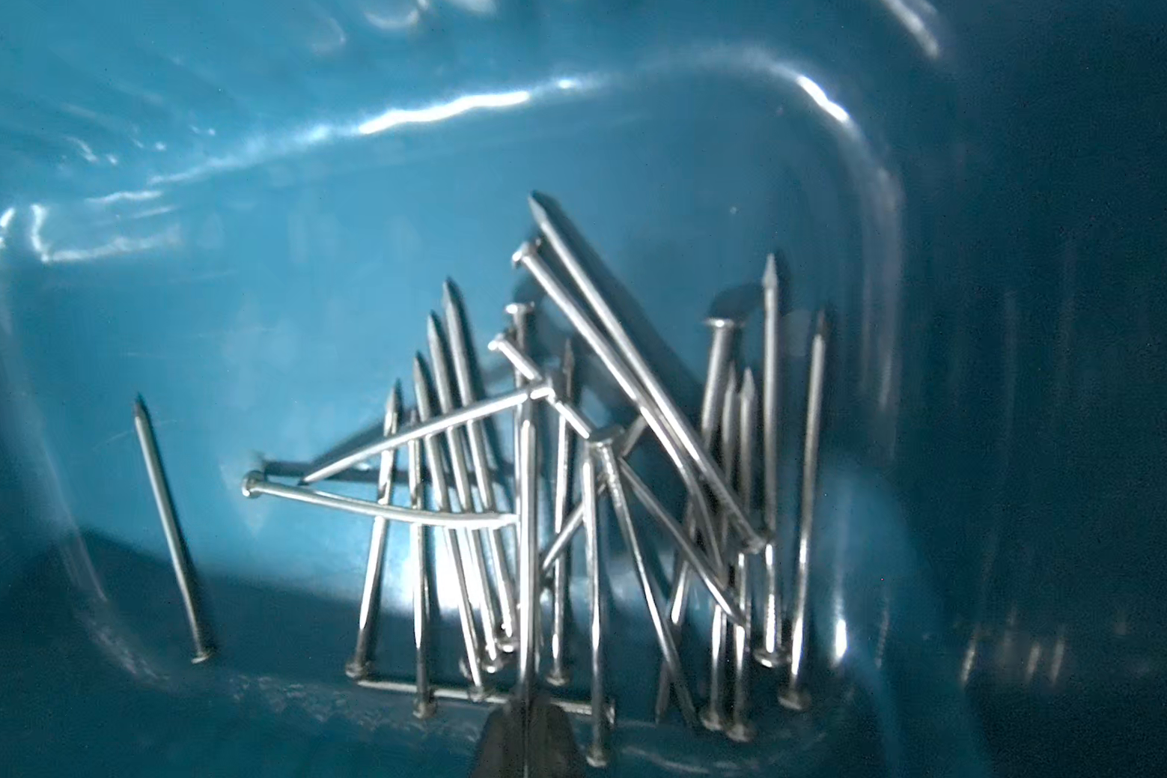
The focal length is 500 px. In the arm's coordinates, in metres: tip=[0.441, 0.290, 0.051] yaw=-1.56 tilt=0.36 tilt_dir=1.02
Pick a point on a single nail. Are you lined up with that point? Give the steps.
Single nail: at (528, 536)
Where the gripper would land: (554, 642)
Offset right in the picture: about -0.006 m
Offset up in the picture: about 0.025 m
Picture right, in the arm's axes = (cos(yaw), sin(yaw)) = (cos(-1.56), sin(-1.56)) = (0.011, -1.000)
Picture up, in the arm's axes = (-sin(yaw), cos(yaw)) = (1.000, 0.011)
Move = offset right * picture right + offset up * picture up = -0.006 * (0.011, -1.000) + 0.025 * (1.000, 0.011) = (0.025, 0.006) m
New position = tip + move = (0.441, 0.290) + (0.025, 0.006) = (0.466, 0.296) m
Distance to move = sqrt(0.025^2 + 0.006^2) = 0.026 m
Lined up (within 0.02 m)? 0.026 >= 0.02, so no
